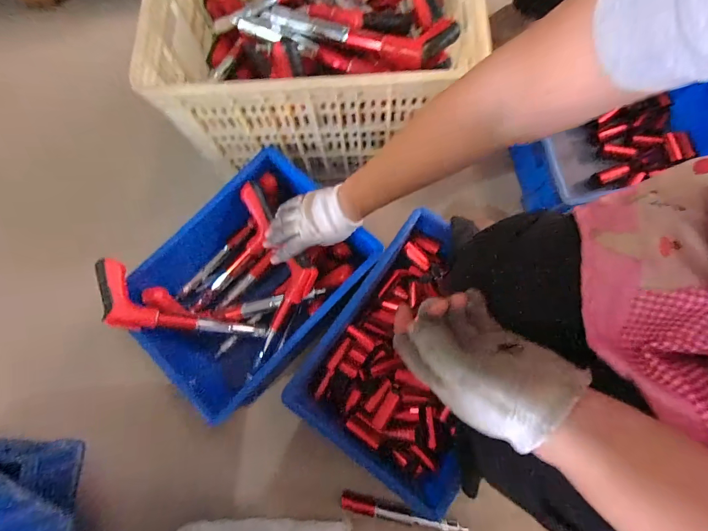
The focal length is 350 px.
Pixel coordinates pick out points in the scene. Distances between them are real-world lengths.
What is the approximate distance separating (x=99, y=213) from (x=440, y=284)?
45.84 inches

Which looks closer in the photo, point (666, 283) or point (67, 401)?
point (666, 283)

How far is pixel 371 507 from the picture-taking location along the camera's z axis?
2.042 feet

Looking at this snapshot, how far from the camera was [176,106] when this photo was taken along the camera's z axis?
0.53 metres

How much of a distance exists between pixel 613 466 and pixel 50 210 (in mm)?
1419

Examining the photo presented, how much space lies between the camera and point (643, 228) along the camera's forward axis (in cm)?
27.0

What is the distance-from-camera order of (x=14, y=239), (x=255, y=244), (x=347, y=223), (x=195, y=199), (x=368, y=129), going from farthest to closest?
(x=195, y=199)
(x=14, y=239)
(x=255, y=244)
(x=368, y=129)
(x=347, y=223)

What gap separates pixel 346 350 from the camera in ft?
2.11

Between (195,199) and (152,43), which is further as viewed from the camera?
(195,199)

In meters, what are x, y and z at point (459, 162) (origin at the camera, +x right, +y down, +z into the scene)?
(0.116, -0.113, 0.382)

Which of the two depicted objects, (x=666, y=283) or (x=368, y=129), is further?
(x=368, y=129)

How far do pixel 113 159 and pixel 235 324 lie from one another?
2.928 feet

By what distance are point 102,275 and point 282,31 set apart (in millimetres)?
512

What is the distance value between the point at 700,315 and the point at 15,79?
1.52 m

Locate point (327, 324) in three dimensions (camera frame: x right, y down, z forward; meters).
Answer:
(-0.044, 0.099, 0.580)

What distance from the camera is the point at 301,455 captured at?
0.70 m

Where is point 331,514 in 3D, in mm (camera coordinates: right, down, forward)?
(-41, 455, 636)

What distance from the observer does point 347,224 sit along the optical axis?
483 mm

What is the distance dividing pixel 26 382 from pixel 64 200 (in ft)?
2.17

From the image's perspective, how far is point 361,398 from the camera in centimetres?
60.4

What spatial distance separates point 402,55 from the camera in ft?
1.83

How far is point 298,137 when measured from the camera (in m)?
0.63

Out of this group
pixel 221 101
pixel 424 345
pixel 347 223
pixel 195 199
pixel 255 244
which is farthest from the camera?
pixel 195 199
